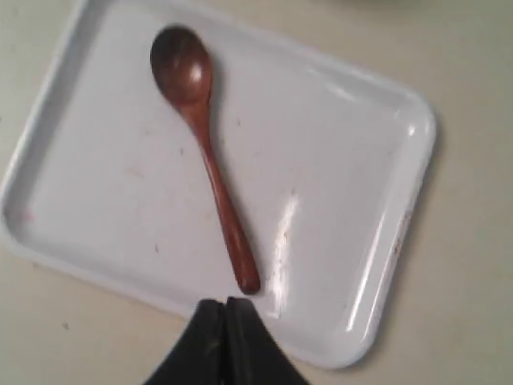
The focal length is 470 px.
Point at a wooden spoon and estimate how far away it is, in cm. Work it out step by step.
Position in the image: (180, 60)
Edges: (169, 28), (257, 292)
Size in pixels = √((257 - 169)² + (292 - 28)²) = 278 px
True size ≈ 18.6 cm
Depth = focal length × true size / size in pixels = 470 × 18.6 / 278 = 31.4 cm
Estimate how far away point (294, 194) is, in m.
0.324
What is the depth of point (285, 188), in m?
0.324
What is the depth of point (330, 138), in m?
0.329
